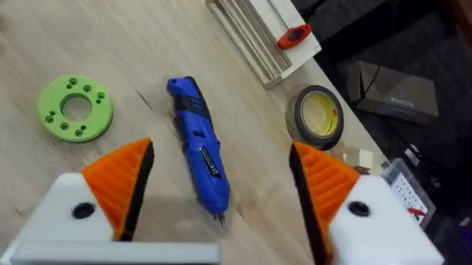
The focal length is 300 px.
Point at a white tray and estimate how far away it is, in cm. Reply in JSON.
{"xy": [260, 31], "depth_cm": 48.6}
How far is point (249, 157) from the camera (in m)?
0.487
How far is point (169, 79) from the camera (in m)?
0.429
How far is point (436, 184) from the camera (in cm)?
190.9
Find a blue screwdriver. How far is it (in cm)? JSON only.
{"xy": [199, 154], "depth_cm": 41.4}
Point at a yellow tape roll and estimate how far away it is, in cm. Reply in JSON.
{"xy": [317, 115], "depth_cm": 54.7}
